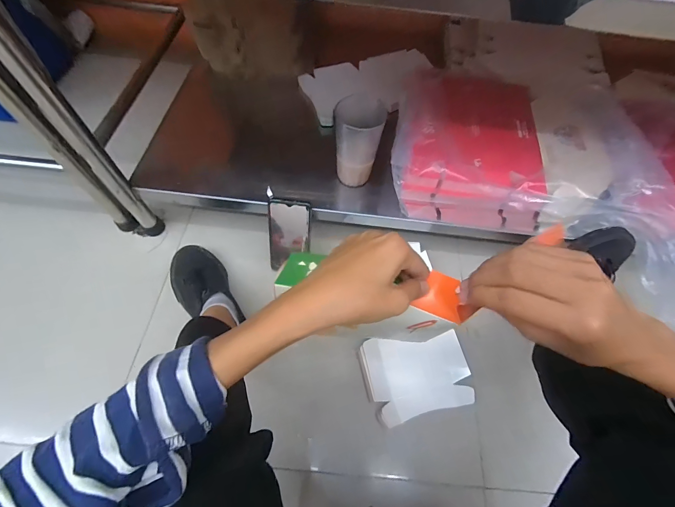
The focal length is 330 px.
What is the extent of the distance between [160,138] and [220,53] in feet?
0.82

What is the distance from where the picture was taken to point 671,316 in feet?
1.74

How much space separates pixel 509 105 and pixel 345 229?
0.38 metres

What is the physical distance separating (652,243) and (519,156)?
0.25 m

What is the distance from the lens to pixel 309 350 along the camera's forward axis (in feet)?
1.85

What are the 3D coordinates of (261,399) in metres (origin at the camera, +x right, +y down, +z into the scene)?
(-0.116, 0.223, 0.508)

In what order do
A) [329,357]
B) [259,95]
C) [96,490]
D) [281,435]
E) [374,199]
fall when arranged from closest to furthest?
[96,490] < [281,435] < [329,357] < [374,199] < [259,95]

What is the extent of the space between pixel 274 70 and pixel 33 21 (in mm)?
624

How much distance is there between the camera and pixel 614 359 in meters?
0.22

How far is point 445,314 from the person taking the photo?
0.869 feet

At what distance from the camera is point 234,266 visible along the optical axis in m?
0.74

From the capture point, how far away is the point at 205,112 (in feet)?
2.40

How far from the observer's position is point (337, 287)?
7.69 inches

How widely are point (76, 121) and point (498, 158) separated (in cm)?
67.3

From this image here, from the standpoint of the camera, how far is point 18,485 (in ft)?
0.58

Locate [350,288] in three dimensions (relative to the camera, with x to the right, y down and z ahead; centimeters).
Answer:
(0.8, 2.1, 19.8)

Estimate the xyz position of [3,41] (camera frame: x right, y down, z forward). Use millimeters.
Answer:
(-379, -240, 378)

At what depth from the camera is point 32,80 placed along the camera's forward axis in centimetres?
41.6

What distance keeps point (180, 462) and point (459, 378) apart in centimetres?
49.3

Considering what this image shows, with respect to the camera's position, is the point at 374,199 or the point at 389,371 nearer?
the point at 389,371

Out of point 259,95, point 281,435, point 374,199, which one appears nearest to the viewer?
point 281,435

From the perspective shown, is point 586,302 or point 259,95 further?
point 259,95

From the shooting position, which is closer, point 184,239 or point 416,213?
point 416,213
